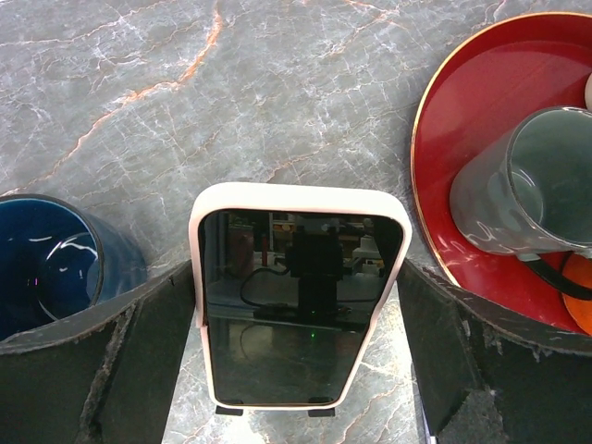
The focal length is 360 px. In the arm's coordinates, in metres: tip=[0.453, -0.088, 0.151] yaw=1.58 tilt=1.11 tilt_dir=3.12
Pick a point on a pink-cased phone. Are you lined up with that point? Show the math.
Pink-cased phone: at (301, 296)
Going straight down, the gripper lands at: (297, 269)
Error right in the image ≈ 0.002 m
Error up in the image ≈ -0.011 m
Image right, in the arm's axes = (cos(yaw), sin(yaw)) = (cos(1.58), sin(1.58)) = (-0.009, 1.000)
Image up, in the arm's axes = (-sin(yaw), cos(yaw)) = (-1.000, -0.009)
Move = error right * image right + error up * image up = 0.002 * (-0.009, 1.000) + (-0.011) * (-1.000, -0.009) = (0.011, 0.002) m
New position = tip + move = (0.453, -0.088) + (0.011, 0.002) = (0.464, -0.086) m
Length of the move = sqrt(0.011^2 + 0.002^2) = 0.011 m
Lined up (within 0.02 m)? 0.011 < 0.02, so yes
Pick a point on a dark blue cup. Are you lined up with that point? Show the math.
Dark blue cup: at (46, 268)
Going straight down, the gripper lands at: (297, 269)
Error right in the image ≈ -0.176 m
Error up in the image ≈ 0.013 m
Image right, in the arm's axes = (cos(yaw), sin(yaw)) = (cos(1.58), sin(1.58)) = (-0.009, 1.000)
Image up, in the arm's axes = (-sin(yaw), cos(yaw)) = (-1.000, -0.009)
Move = error right * image right + error up * image up = -0.176 * (-0.009, 1.000) + 0.013 * (-1.000, -0.009) = (-0.011, -0.176) m
New position = tip + move = (0.453, -0.088) + (-0.011, -0.176) = (0.442, -0.264) m
Length of the move = sqrt((-0.011)^2 + (-0.176)^2) = 0.176 m
Lined up (within 0.02 m)? 0.176 >= 0.02, so no
